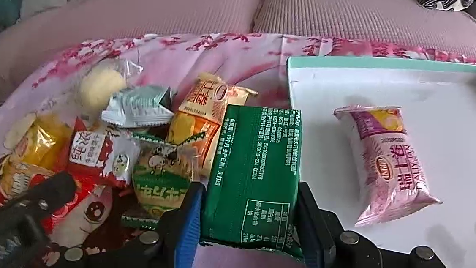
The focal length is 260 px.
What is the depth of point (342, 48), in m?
0.326
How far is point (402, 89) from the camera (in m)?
0.256
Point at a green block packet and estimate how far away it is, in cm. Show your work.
Position in the image: (251, 195)
Edge pixels: (209, 176), (297, 183)
Span in pixels = sqrt((297 - 209)**2 + (183 - 176)**2) = 88 px
Actual span ~ 4.0 cm
Depth = focal length * actual span / span in pixels = 260 * 4.0 / 88 = 11.8 cm
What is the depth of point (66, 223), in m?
0.177
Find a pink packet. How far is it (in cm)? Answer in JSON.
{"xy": [394, 189], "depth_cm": 14.4}
